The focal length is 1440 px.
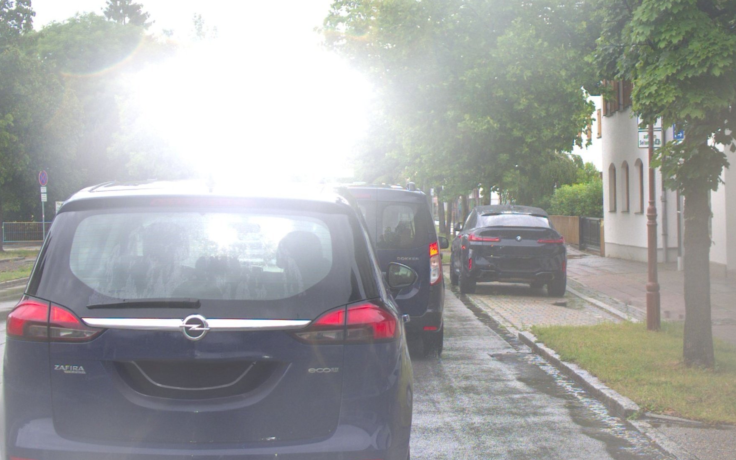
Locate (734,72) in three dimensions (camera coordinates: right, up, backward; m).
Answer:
(2.79, 1.19, -10.99)

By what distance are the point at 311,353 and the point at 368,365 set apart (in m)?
0.24

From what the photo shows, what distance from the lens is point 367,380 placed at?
581 centimetres

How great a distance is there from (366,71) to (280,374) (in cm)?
3366

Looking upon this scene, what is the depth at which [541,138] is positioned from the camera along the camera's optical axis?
3682cm

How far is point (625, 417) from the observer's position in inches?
428

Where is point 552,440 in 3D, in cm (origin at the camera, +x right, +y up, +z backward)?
(124, -141, -968)

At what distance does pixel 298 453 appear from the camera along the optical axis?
18.6 feet

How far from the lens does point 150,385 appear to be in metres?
5.71

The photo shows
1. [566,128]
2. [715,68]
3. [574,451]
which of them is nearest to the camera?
[574,451]

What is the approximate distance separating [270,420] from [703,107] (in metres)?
6.49

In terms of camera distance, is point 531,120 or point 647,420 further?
point 531,120

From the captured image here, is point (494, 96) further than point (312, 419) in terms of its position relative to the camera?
Yes

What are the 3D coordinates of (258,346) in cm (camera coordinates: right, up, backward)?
(-44, -46, -575)

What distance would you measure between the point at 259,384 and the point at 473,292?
20548mm

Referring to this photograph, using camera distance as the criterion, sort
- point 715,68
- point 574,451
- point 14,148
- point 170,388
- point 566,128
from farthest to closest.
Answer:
point 14,148
point 566,128
point 715,68
point 574,451
point 170,388

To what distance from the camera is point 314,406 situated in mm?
5783

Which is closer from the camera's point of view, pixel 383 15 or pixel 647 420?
pixel 647 420

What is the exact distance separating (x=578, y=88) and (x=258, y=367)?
31735mm

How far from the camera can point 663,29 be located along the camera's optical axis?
1127 centimetres

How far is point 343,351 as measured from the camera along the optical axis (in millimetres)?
5786

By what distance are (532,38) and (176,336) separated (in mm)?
31210

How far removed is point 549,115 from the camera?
36.5m
